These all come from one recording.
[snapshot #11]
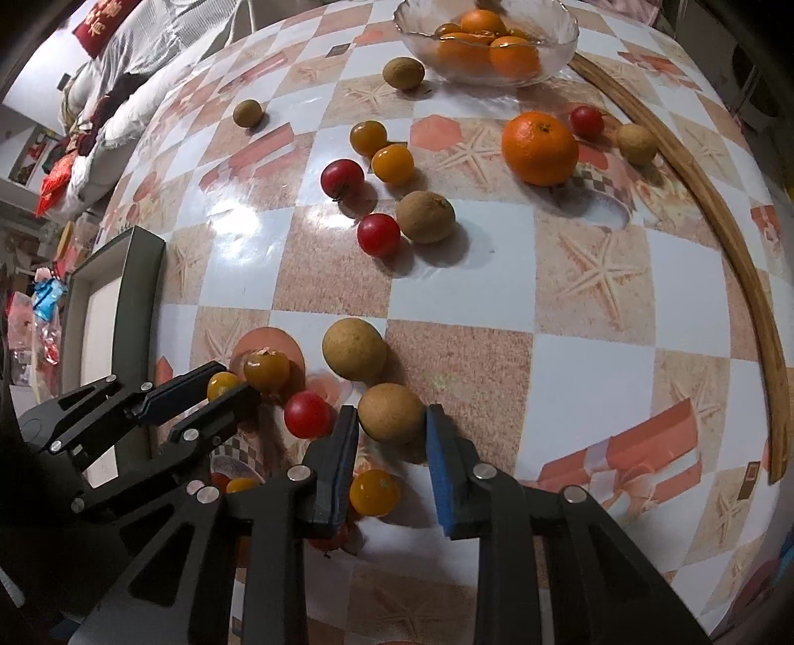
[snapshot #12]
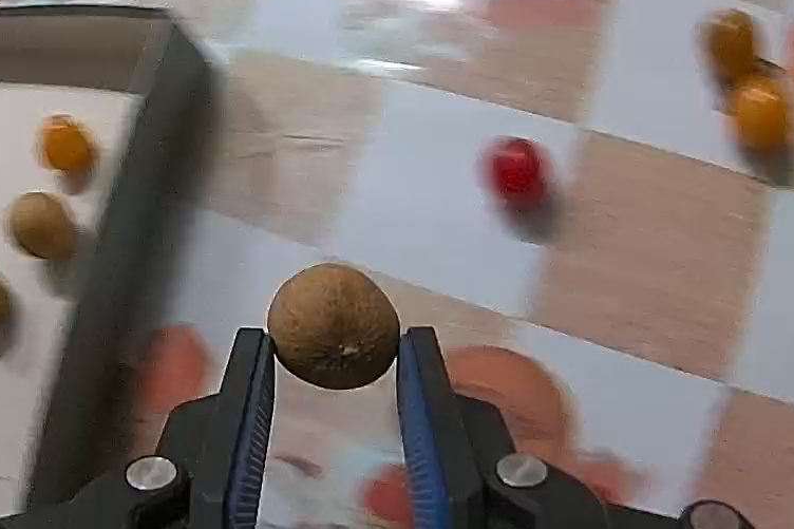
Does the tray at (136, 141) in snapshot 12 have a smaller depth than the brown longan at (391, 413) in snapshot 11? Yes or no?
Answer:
No
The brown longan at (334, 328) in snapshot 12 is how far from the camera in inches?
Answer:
4.6 inches
